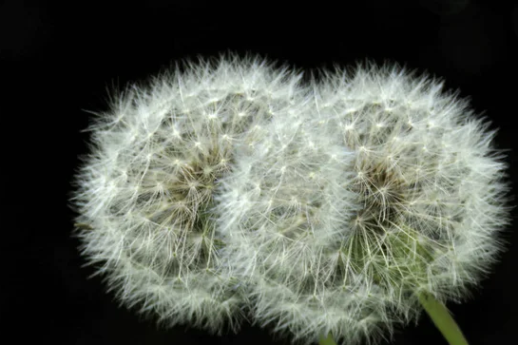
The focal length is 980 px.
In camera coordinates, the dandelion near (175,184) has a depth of 151 mm.
